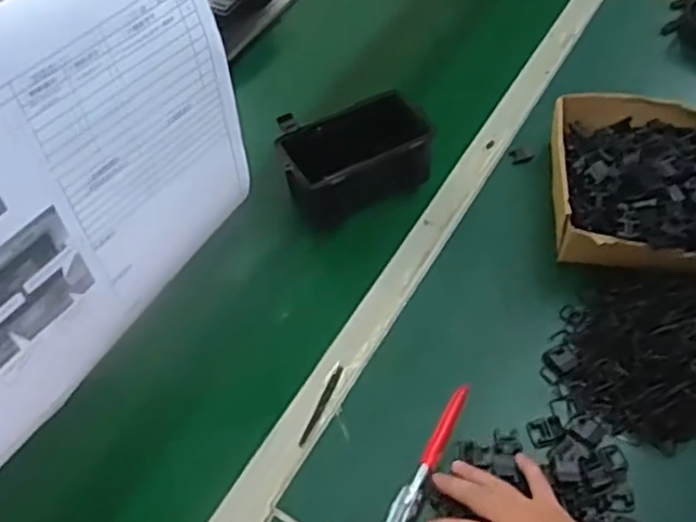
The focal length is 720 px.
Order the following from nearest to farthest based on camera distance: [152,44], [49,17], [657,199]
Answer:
[49,17] → [152,44] → [657,199]

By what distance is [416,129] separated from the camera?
2.669ft

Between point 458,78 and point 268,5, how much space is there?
0.326 m

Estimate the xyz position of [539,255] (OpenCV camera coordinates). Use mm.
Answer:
(206, -7, 777)

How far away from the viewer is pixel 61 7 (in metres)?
0.294

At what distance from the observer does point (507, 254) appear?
0.770 metres

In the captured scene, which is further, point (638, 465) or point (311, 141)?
point (311, 141)

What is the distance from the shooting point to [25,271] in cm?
33.0

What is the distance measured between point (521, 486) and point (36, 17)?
527 mm

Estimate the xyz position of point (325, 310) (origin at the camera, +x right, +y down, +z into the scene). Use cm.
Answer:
(-2.4, 5.3, 78.4)

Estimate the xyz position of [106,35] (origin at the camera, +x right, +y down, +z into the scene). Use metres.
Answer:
(-0.109, -0.102, 0.315)

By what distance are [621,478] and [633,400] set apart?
0.231 feet

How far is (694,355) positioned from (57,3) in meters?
0.594

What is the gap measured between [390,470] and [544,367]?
182 mm

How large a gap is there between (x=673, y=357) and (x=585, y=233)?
14.3 centimetres

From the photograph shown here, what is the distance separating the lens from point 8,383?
0.345 m

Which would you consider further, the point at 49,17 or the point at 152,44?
the point at 152,44

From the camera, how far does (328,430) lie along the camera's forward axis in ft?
2.259

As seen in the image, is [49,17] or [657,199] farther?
[657,199]

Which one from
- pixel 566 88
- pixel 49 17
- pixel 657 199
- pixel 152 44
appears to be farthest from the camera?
pixel 566 88

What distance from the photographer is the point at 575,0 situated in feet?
3.446

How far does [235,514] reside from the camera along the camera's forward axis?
2.109 feet

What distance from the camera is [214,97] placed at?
15.12 inches
